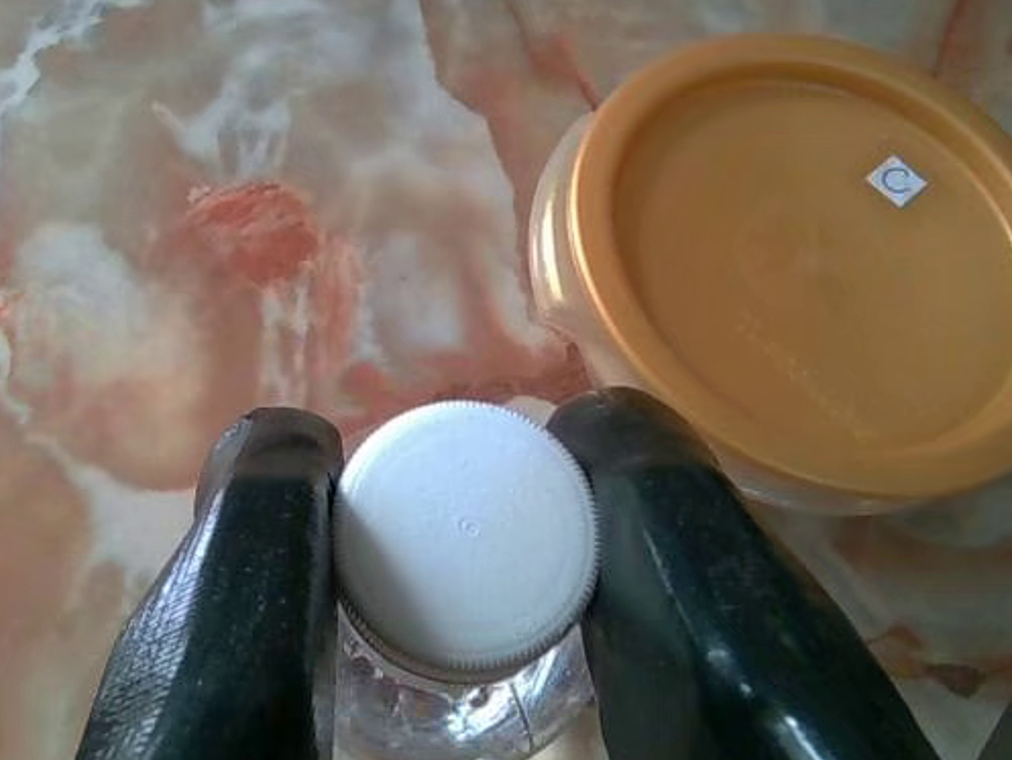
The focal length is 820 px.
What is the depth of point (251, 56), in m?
0.281
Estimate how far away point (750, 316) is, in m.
0.197
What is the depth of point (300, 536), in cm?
7.2
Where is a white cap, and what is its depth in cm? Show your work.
Location: (467, 559)
Edge pixels: (466, 402), (466, 681)
Apparent span = 681 - 402 = 279 px
Physical span ~ 2.8 cm
Depth = focal length * physical span / apparent span = 820 * 2.8 / 279 = 8.2 cm
